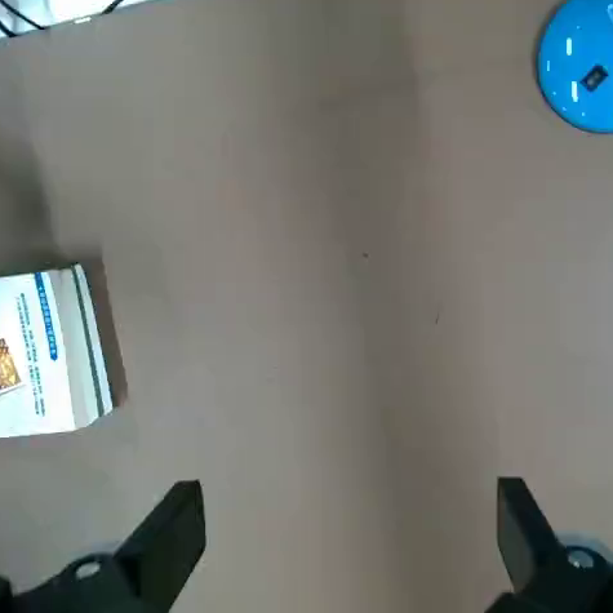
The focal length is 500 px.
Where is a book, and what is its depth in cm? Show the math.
Pixel: (38, 380)
Edges: (17, 275), (42, 433)
Size in the image = √((42 − 17)² + (433 − 275)²) = 160 px
Real size ≈ 16.6 cm
Depth = focal length × real size / size in the image = 500 × 16.6 / 160 = 51.9 cm
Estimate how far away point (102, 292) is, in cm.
55.6
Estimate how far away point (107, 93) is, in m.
0.532
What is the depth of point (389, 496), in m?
0.560
